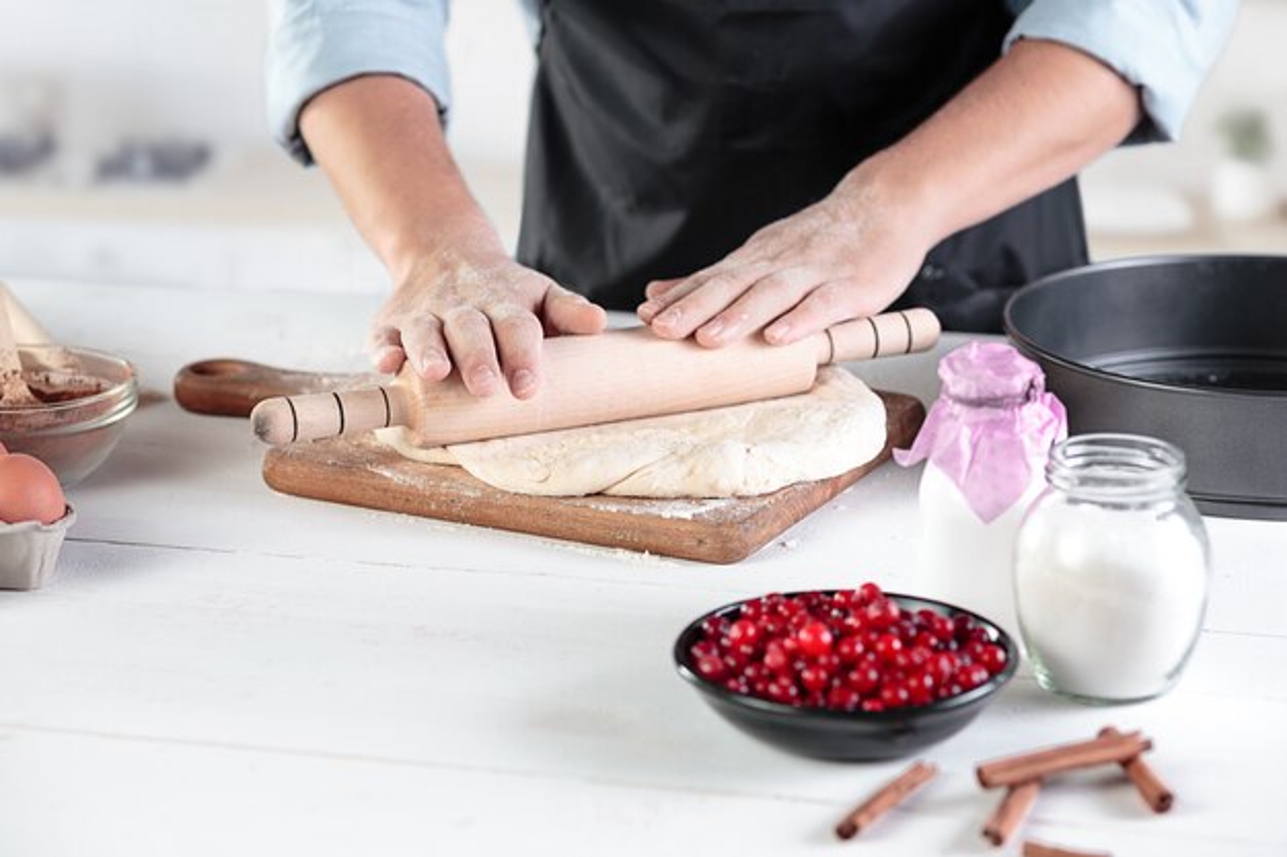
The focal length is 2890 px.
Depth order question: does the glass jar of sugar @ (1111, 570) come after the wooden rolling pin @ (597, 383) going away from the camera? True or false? false
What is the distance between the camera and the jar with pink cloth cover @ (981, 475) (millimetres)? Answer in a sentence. In this image, the depth of the jar with pink cloth cover @ (981, 475) is roughly 1448 millimetres.
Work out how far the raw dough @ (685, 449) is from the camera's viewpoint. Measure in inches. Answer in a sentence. The raw dough @ (685, 449) appears at a camera distance of 64.5 inches.
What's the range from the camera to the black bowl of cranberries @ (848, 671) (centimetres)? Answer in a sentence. The depth of the black bowl of cranberries @ (848, 671) is 130.4 centimetres.
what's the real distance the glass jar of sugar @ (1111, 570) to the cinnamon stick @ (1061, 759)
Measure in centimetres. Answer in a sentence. distance from the glass jar of sugar @ (1111, 570) to the cinnamon stick @ (1061, 759) is roughly 10.2 centimetres
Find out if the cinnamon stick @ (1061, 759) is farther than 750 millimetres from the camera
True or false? true
